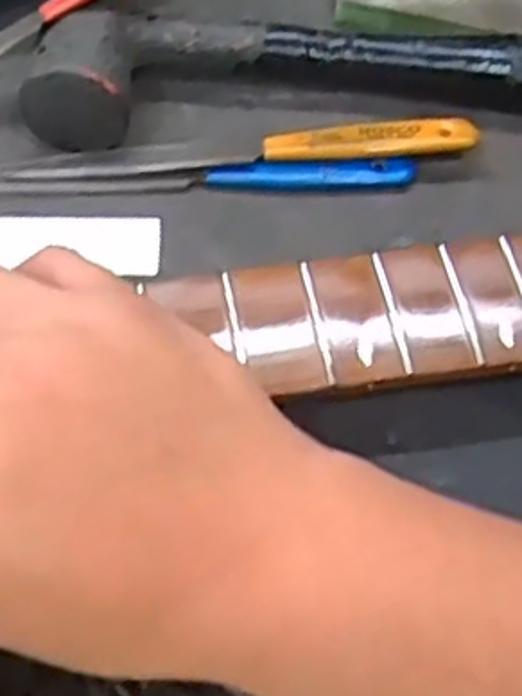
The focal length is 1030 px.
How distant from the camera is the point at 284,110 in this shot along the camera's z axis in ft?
1.418

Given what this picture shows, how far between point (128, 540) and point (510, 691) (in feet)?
0.332

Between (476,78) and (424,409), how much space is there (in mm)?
155

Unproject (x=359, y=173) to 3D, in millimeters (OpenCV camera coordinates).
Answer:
(39, -69, 403)

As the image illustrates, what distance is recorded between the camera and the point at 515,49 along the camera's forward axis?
16.23 inches

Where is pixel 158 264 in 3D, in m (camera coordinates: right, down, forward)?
(-0.038, -0.031, 0.382)

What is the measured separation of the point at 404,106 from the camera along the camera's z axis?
43.1 centimetres

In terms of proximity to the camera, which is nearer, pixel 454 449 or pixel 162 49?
pixel 454 449

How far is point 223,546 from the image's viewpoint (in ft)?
0.875

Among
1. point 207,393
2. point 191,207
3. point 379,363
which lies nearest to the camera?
point 207,393

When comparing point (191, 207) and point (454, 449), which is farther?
point (191, 207)

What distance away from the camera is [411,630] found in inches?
10.30

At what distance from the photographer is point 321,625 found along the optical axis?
264mm

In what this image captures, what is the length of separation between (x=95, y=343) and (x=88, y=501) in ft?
0.161

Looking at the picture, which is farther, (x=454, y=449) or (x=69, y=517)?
(x=454, y=449)

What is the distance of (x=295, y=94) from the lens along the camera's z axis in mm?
437

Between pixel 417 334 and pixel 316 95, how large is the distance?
0.474 feet

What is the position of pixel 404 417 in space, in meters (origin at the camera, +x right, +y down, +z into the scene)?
(0.049, 0.023, 0.351)

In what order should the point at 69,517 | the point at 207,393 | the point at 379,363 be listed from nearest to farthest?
the point at 69,517 → the point at 207,393 → the point at 379,363

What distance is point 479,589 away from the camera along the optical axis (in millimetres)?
267

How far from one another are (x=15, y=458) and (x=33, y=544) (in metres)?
0.022

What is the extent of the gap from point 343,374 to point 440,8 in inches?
8.15

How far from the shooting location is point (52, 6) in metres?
0.399
